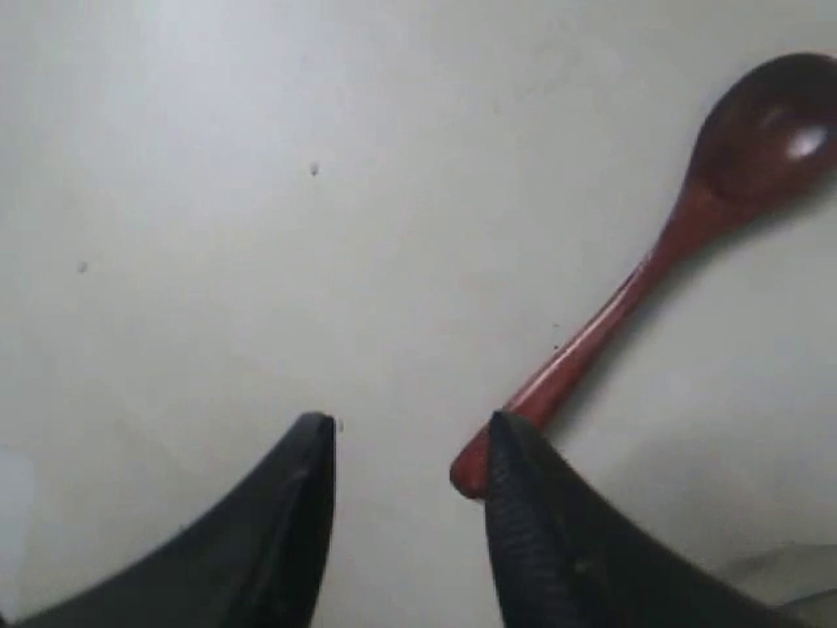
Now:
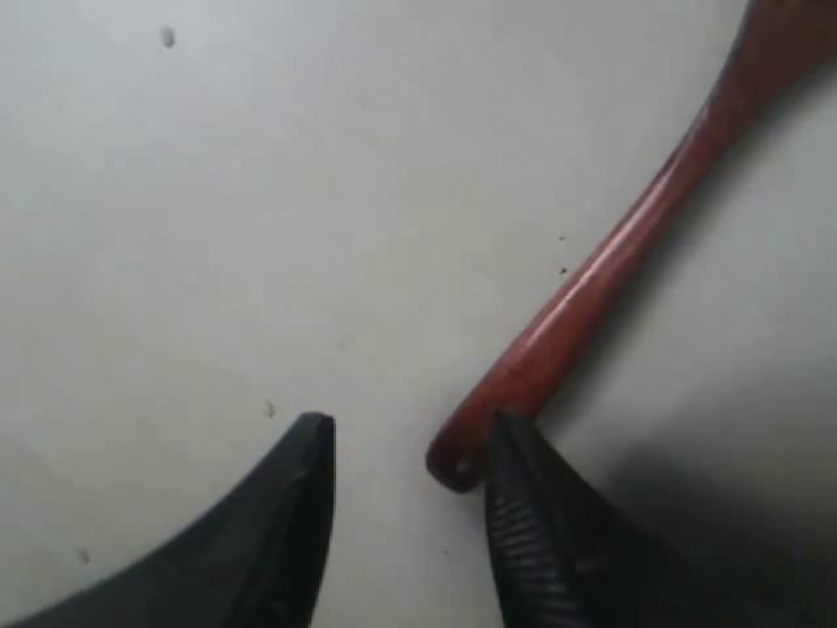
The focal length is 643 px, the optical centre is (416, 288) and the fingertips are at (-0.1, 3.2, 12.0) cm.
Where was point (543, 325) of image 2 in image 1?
[539, 379]
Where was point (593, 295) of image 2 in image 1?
[573, 362]
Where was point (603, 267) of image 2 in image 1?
[581, 345]
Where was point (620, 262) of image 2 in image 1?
[593, 342]
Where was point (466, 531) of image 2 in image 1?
[476, 534]
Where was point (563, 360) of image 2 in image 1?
[552, 404]
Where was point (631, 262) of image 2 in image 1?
[600, 343]
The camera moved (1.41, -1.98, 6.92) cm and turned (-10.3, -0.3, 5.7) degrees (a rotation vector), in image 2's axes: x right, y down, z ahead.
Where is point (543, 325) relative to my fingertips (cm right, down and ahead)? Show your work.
Same point in image 1: (539, 379)
Lens distortion: small
Corrected for the turn = (539, 379) rotated by (10.3, 0.3, -5.7) degrees = (544, 250)
Disparity in y = 250 - 325 = -75 px
Pixels from centre = 250 - 288 = -38 px
Depth = (focal length × move down - pixels from centre × move ahead) / disparity = (643 × (-1.98) - (-38) × 6.92) / (-75) = (-1273.14 - (-262.96)) / (-75) = -1010.18 / (-75) = 13.5 cm
Right of the camera = (x - centre x) × depth / focal length = (543 - 416) × 13.5 / 643 = 2.7 cm
Down from the camera = (y - centre y) × depth / focal length = (325 - 288) × 13.5 / 643 = 0.8 cm
From the fingertips = (right, down, depth) - fingertips = (2.7, 0.8, 13.5) - (-0.1, 3.2, 12.0) = (2.8, -2.4, 1.5) cm
If I closed now, would that point be between the fingertips? no
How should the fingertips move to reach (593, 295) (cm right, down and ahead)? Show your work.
Same point in image 1: (573, 362)
Lens distortion: small
Corrected for the turn = (573, 362) rotated by (10.3, 0.3, -5.7) degrees = (577, 230)
Disparity in y = 230 - 295 = -65 px
Pixels from centre = 230 - 288 = -58 px
Depth = (focal length × move down - pixels from centre × move ahead) / disparity = (643 × (-1.98) - (-58) × 6.92) / (-65) = (-1273.14 - (-401.36)) / (-65) = -871.78 / (-65) = 13.4 cm
Right of the camera = (x - centre x) × depth / focal length = (593 - 416) × 13.4 / 643 = 3.7 cm
Down from the camera = (y - centre y) × depth / focal length = (295 - 288) × 13.4 / 643 = 0.1 cm
From the fingertips = (right, down, depth) - fingertips = (3.7, 0.1, 13.4) - (-0.1, 3.2, 12.0) = (3.8, -3.1, 1.4) cm
If I closed now, would that point be between the fingertips? no
